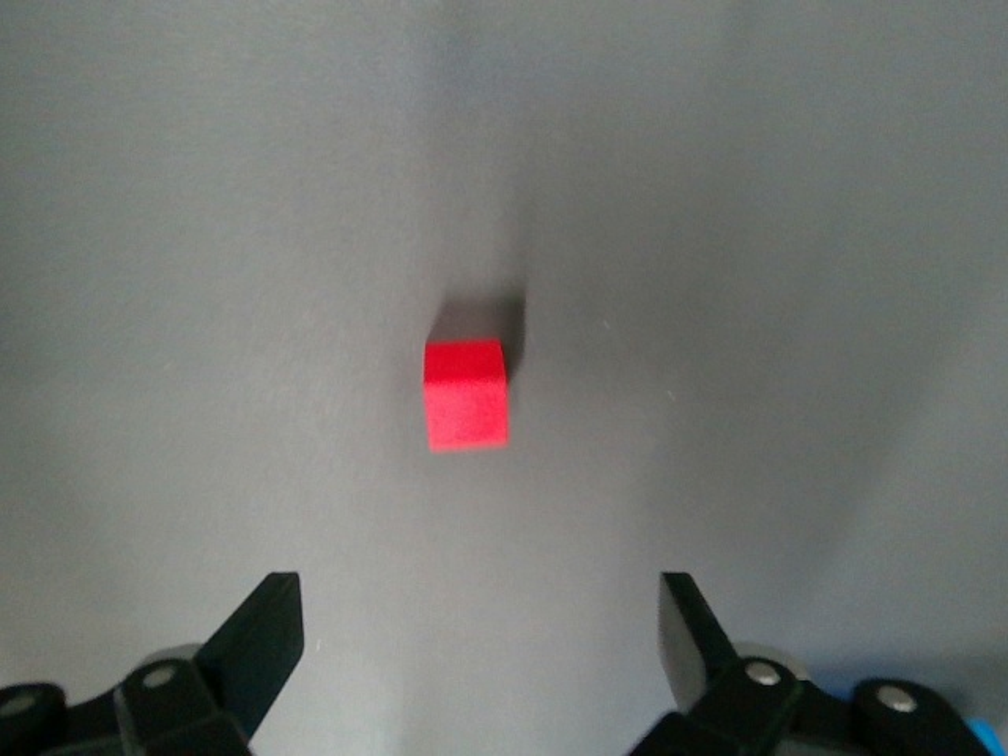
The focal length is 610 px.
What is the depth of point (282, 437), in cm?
30.0
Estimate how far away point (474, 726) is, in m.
0.457
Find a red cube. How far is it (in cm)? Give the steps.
Pixel: (463, 370)
Endpoints: (462, 340), (468, 447)
Span in the image = √((468 − 462)² + (447 − 340)²) = 107 px
True span ≈ 4.9 cm
Depth = focal length × true span / span in the image = 610 × 4.9 / 107 = 27.9 cm
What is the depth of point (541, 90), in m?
0.225
